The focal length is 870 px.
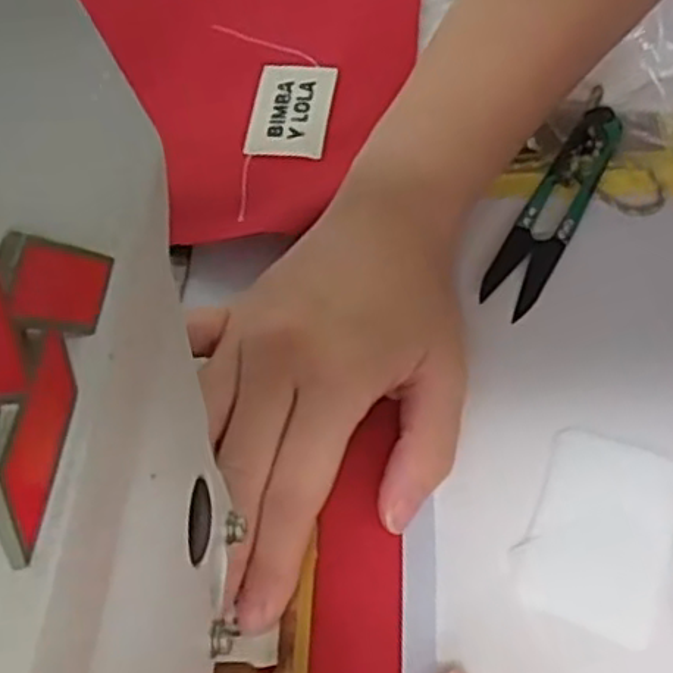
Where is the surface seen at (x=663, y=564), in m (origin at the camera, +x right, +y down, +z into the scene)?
(0.101, 0.070, 0.271)

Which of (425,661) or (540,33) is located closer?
(425,661)

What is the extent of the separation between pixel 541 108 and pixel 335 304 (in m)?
0.123

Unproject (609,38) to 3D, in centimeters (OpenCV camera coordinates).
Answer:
(10.9, -11.9, 33.4)

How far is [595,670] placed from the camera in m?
0.259

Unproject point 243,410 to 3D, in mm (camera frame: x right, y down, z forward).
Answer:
(-28, 22, 272)

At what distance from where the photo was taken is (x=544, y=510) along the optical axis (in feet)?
0.930

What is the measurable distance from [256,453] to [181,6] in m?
0.245

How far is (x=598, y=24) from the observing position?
1.066ft

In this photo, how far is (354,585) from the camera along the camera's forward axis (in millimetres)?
274

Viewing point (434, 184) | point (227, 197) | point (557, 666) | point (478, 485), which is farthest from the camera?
point (227, 197)

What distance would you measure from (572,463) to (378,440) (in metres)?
0.066

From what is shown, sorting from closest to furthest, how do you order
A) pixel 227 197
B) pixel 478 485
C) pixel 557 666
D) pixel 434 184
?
pixel 557 666 → pixel 478 485 → pixel 434 184 → pixel 227 197

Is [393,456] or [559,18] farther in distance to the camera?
[559,18]

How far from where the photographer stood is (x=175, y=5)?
0.409m

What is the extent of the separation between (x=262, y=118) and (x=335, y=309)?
5.41 inches

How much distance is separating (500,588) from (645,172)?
0.595ft

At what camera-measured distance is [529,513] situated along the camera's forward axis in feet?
0.929

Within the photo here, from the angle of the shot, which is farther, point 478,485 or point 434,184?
point 434,184

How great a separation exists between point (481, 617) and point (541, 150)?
194mm

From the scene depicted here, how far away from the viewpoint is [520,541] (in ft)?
0.917

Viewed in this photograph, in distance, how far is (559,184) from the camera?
0.353m

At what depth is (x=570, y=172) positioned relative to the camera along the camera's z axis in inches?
13.88
